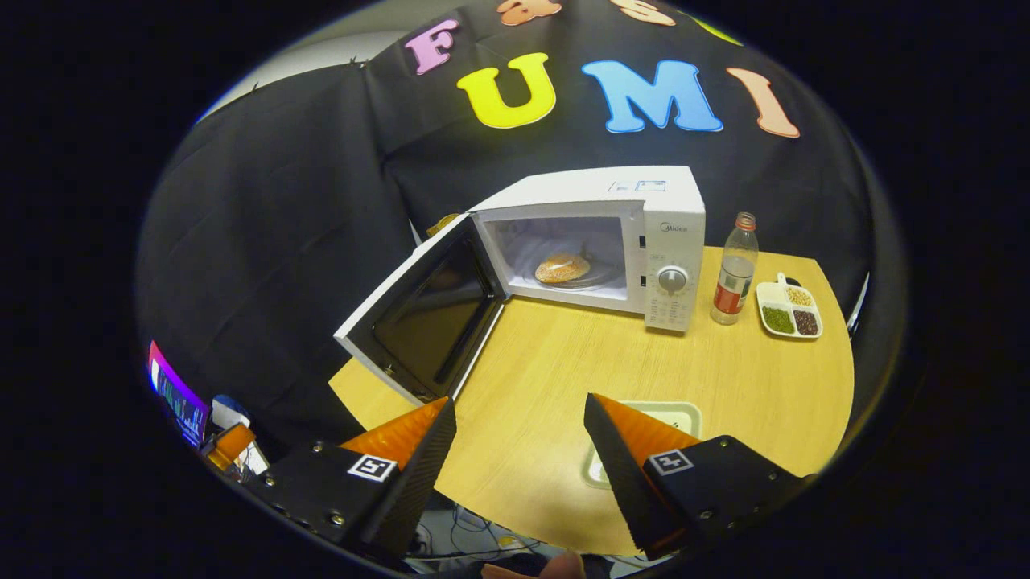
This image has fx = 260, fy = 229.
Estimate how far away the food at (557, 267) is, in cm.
53.0
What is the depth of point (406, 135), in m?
0.737
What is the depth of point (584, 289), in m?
0.497
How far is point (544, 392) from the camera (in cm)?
38.0
